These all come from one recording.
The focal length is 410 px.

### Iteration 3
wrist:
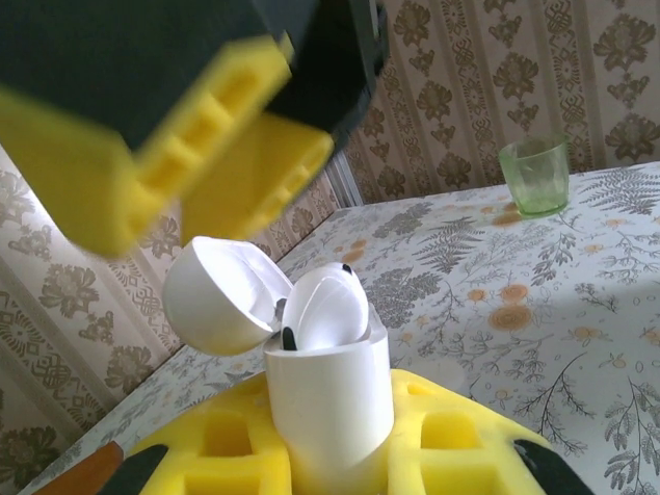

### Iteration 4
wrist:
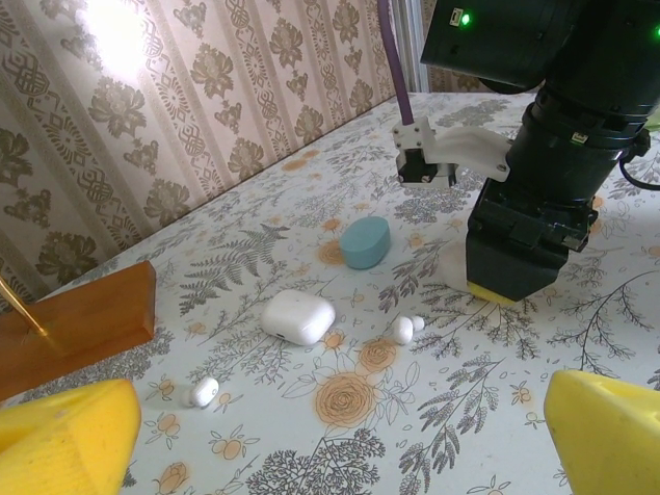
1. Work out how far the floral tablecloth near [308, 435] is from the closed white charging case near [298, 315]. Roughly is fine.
9 centimetres
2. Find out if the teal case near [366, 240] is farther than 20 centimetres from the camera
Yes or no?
yes
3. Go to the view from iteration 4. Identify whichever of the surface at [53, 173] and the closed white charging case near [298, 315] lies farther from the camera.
the surface at [53, 173]
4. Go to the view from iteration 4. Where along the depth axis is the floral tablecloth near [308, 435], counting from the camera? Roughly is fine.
25 centimetres
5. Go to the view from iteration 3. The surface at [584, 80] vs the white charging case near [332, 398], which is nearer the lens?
the white charging case near [332, 398]
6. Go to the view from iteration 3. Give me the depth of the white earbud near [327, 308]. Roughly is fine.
7 centimetres
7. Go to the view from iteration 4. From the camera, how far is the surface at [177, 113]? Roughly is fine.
55 centimetres
